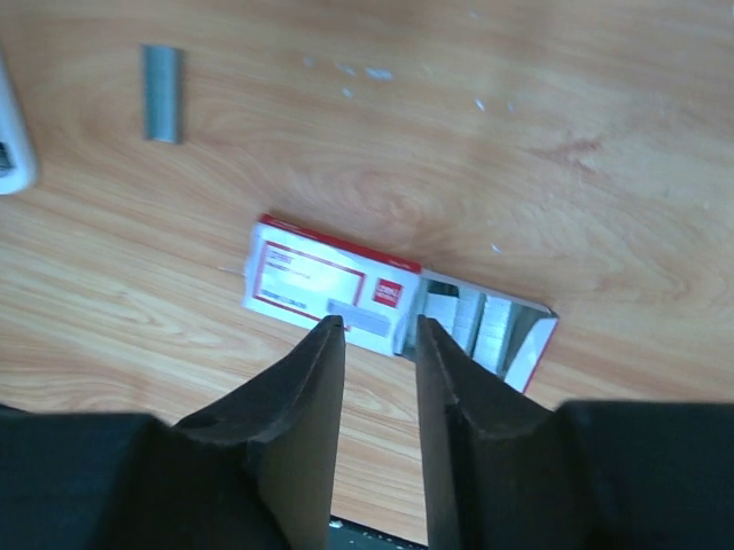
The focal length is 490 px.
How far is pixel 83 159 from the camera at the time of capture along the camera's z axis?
212mm

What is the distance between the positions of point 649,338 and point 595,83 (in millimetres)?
101

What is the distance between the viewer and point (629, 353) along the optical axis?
0.641ft

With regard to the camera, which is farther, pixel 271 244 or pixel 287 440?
pixel 271 244

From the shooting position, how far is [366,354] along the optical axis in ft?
0.717

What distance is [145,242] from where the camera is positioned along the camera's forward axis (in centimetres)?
22.1

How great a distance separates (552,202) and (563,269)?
2.7 cm

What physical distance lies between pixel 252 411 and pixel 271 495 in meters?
0.013

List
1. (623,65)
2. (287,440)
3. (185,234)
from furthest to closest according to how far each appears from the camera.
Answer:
(185,234) → (623,65) → (287,440)

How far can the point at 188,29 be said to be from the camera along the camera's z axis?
0.608 feet

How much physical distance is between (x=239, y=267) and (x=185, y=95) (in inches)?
2.86

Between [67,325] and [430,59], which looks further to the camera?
[67,325]

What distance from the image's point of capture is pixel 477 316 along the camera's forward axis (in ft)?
0.642

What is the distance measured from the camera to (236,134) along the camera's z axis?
0.642ft

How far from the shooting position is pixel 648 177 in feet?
0.563

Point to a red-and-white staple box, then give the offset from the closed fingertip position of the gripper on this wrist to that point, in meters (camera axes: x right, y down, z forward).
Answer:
[334,284], offset (-0.011, -0.013, 0.047)

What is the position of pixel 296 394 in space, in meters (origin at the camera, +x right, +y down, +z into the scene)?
(-0.014, 0.023, 0.096)

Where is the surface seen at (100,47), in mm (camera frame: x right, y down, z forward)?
(-105, -90, 194)
